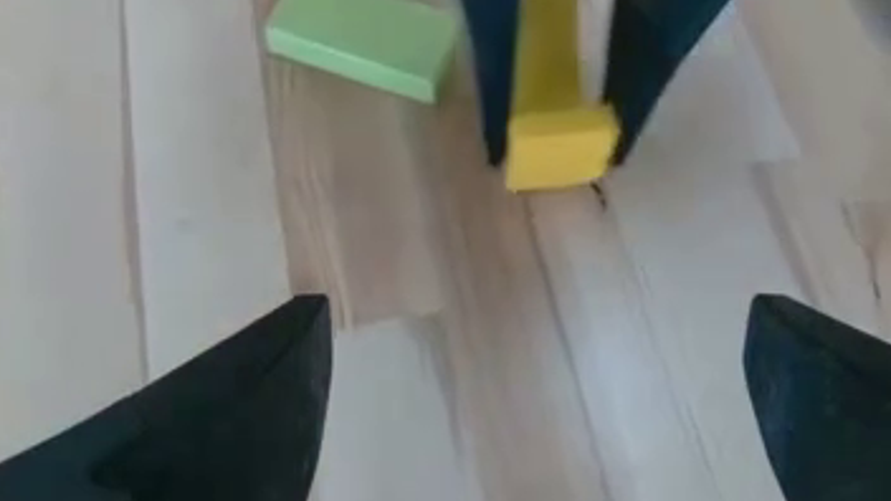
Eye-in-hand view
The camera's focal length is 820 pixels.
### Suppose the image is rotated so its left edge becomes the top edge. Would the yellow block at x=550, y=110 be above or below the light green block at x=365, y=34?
Below.

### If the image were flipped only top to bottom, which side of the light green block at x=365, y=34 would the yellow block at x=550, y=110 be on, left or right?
Right.

